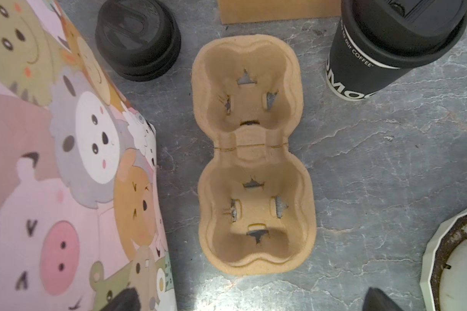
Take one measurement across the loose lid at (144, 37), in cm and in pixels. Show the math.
Real size ≈ 8.9 cm
Edges: (95, 37), (180, 37)
Size in pixels = 180 - 95 = 85 px
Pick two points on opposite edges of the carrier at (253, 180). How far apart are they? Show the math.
Real size ≈ 21.2 cm
Edges: (243, 35), (261, 275)
Size in pixels = √((261 - 243)² + (275 - 35)²) = 241 px
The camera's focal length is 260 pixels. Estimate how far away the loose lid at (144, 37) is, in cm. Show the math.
Depth = focal length · real size / size in pixels = 260 · 8.9 / 85 = 27.2 cm
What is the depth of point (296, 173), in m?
0.24
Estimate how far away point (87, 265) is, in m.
0.13
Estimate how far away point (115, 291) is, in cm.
14.5
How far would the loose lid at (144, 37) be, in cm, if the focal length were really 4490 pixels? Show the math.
Depth = focal length · real size / size in pixels = 4490 · 8.9 / 85 = 470.1 cm
